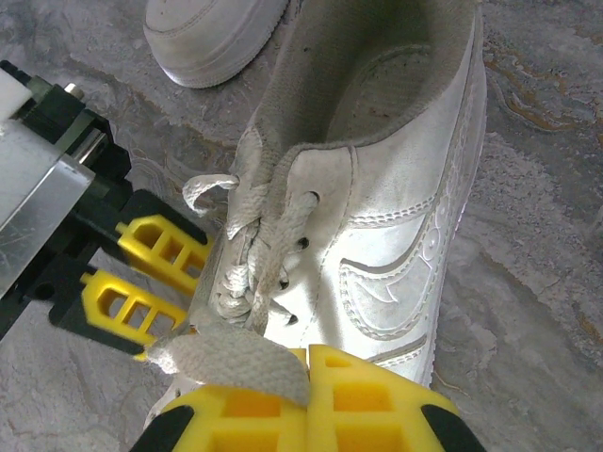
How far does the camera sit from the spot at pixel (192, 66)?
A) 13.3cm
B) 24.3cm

B)

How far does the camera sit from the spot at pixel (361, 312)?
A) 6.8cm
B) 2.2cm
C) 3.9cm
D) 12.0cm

D)

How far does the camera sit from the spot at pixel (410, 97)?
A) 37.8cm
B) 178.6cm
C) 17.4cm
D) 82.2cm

C)

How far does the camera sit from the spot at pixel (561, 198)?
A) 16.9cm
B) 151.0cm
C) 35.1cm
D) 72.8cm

A)

